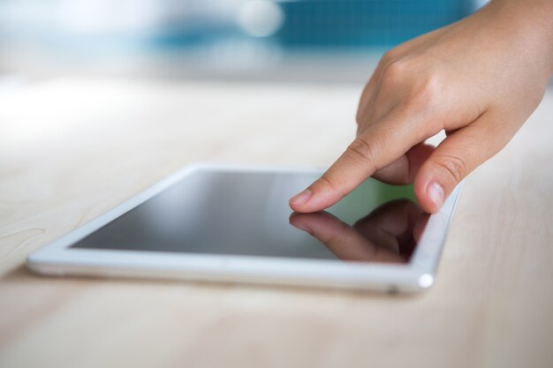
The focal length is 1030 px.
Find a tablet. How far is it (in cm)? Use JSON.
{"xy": [257, 235], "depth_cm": 50.8}
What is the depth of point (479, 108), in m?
0.61
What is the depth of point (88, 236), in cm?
50.8
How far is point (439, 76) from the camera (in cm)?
60.6
